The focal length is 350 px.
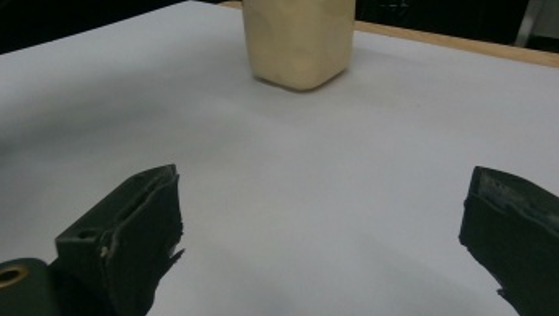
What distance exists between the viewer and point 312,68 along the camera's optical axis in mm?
307

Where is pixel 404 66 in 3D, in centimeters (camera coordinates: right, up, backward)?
(12.8, 9.3, -35.8)

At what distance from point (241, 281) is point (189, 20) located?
482 millimetres

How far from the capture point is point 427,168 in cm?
22.9

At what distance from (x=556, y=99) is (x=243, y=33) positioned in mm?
361

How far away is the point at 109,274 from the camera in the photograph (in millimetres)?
64

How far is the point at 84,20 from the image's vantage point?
2.159 feet

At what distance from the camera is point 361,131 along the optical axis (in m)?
0.27

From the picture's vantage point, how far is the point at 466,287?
160mm

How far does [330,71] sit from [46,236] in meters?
0.25

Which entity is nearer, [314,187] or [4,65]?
[314,187]

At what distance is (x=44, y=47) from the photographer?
49.3 centimetres

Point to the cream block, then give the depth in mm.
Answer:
(299, 24), 283 mm

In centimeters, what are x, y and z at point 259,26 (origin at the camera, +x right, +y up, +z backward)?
(-1.7, 11.4, -30.8)

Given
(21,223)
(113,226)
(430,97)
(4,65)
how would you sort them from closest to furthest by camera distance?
(113,226) < (21,223) < (430,97) < (4,65)

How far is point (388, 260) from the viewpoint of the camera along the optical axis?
0.575 ft

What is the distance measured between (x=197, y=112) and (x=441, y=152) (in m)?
0.20

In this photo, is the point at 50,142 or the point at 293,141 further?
the point at 50,142
